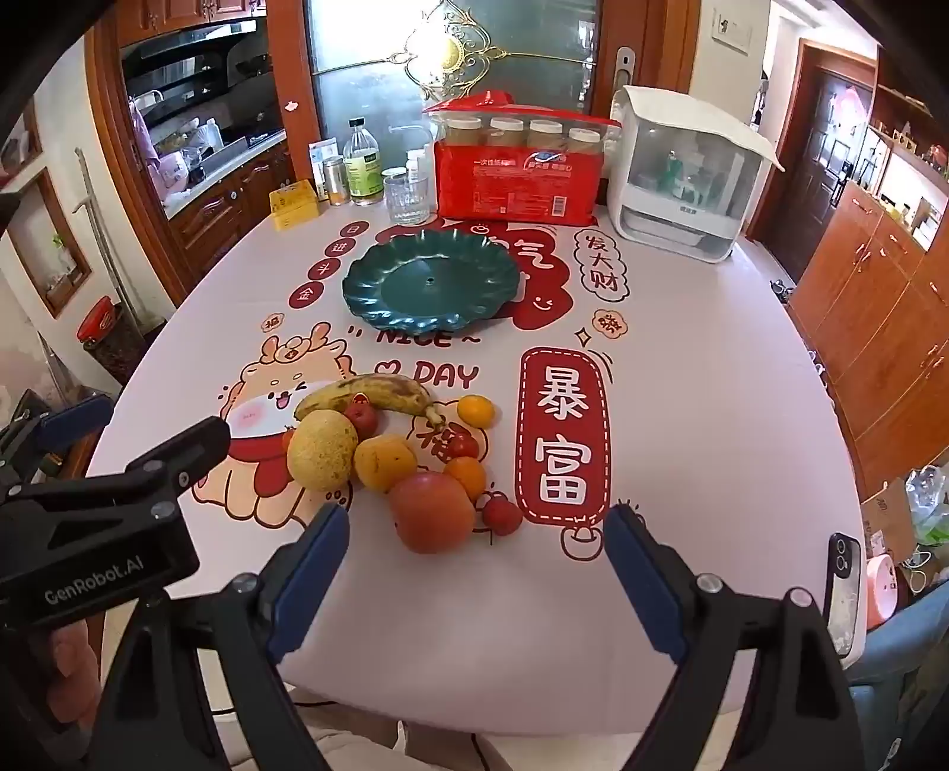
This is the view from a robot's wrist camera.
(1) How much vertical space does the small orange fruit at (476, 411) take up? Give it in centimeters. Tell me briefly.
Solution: Its top is 2.7 cm up.
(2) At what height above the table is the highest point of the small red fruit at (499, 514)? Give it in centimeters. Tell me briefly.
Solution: It reaches 2.7 cm.
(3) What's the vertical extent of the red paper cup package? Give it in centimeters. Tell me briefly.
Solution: It's 21.7 cm tall.
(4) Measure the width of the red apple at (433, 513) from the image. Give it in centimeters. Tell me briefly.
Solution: That'd be about 5.9 cm.
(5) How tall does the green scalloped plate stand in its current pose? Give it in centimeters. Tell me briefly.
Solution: It stands 2.2 cm high.
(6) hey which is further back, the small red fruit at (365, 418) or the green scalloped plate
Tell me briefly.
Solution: The green scalloped plate is more distant.
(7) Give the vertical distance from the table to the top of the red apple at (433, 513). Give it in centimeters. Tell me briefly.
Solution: Its top is 6.0 cm up.
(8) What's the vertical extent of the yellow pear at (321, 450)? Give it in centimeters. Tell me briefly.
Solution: It's 6.6 cm tall.
